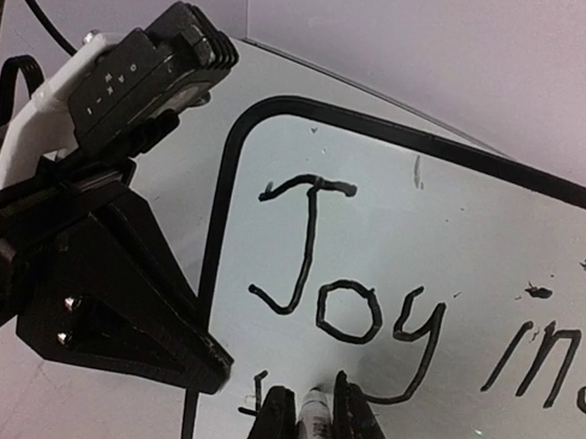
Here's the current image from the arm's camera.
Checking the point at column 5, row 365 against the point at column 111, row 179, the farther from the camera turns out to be the point at column 5, row 365.
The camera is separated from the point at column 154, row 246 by 15.3 centimeters.
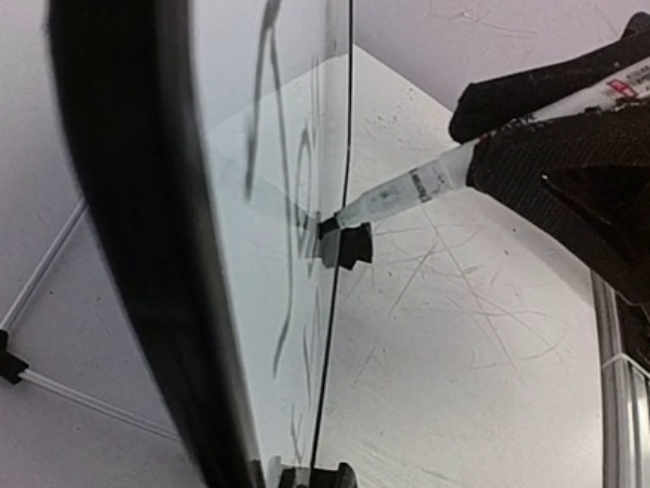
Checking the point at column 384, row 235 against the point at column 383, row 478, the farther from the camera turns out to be the point at column 384, row 235.
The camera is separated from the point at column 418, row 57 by 64.7 centimeters.
